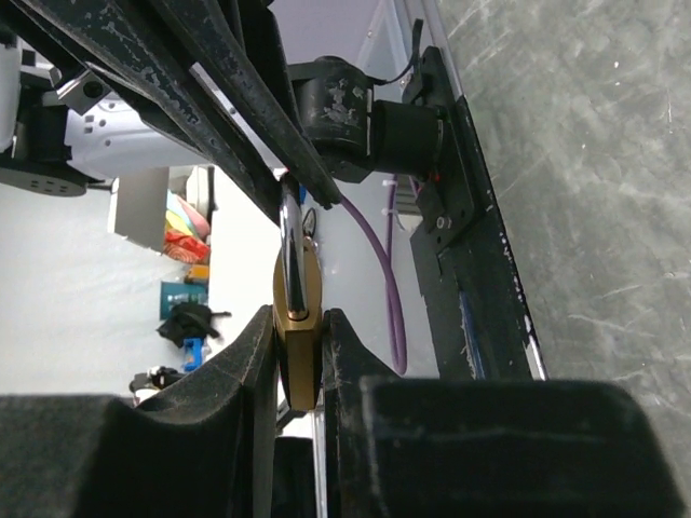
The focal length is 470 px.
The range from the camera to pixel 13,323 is 2548 millimetres.
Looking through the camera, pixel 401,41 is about 539 millimetres away.
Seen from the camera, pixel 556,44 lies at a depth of 302 millimetres.
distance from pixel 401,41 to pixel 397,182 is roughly 177 millimetres
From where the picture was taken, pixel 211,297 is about 2647 millimetres away.
